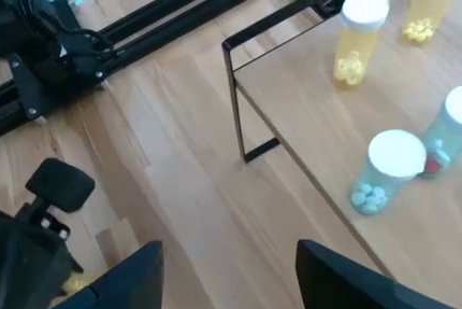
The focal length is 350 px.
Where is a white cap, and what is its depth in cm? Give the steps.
Position in the image: (396, 152)
Endpoints: (369, 155), (426, 155)
Apparent size = 426 - 369 = 57 px
True size ≈ 2.6 cm
Distance from the camera = focal length · true size / apparent size = 350 · 2.6 / 57 = 16.0 cm
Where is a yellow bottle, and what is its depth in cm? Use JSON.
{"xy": [349, 64], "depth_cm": 24.3}
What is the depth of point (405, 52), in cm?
26.1
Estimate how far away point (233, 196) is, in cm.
40.1
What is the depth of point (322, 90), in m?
0.262
